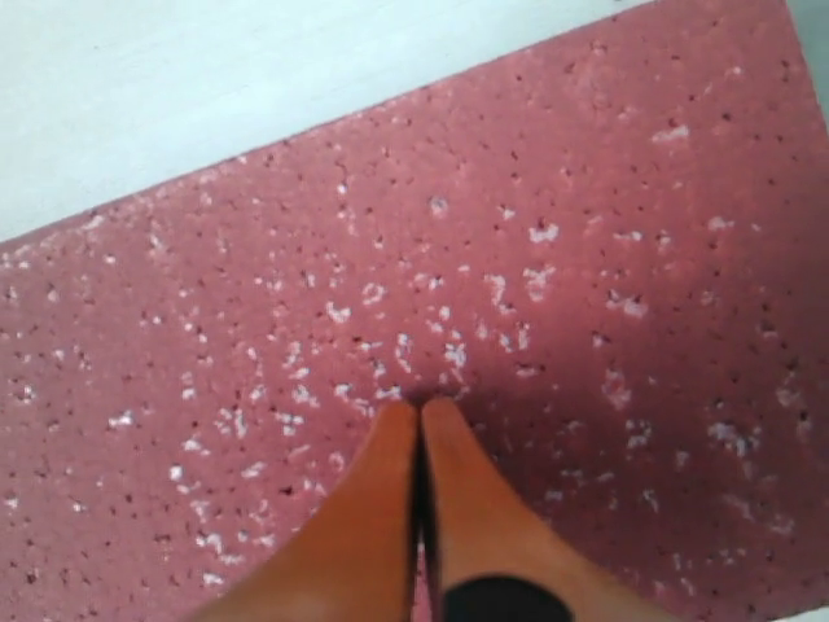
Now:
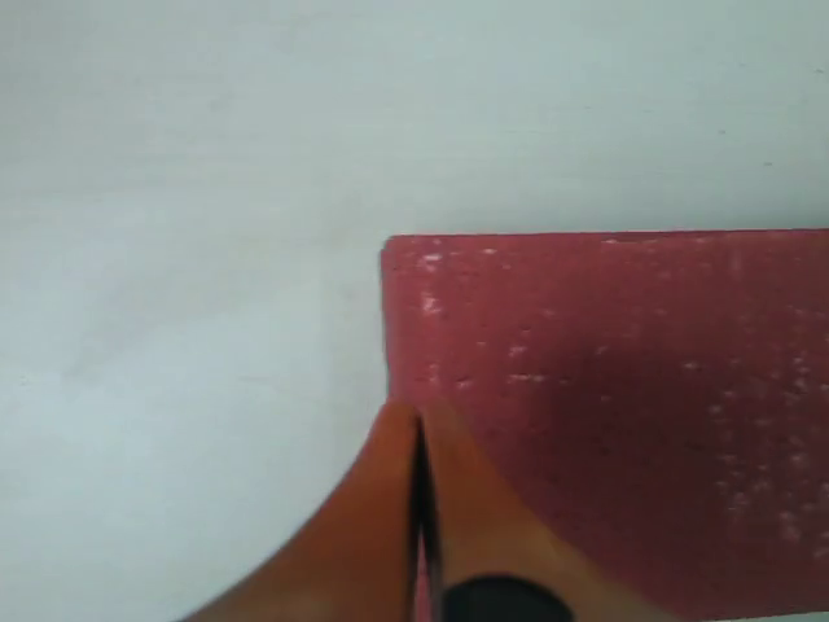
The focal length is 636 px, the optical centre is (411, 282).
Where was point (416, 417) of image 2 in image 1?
on the gripper
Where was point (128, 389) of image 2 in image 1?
out of view
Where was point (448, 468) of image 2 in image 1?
on the gripper
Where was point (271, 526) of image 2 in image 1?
out of view
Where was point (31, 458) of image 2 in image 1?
out of view
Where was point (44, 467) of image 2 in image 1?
out of view
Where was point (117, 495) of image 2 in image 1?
out of view
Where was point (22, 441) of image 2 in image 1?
out of view
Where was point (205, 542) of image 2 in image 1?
out of view
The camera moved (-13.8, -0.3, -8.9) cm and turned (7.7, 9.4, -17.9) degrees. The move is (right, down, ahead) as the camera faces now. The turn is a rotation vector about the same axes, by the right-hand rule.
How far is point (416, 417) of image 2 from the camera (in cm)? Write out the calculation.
Same point in image 1: it moves with the camera, so can't triangulate
Depth ≈ 10.7 cm
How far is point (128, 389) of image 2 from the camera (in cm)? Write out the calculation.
Same point in image 1: out of view, so can't triangulate
Depth ≈ 22.8 cm
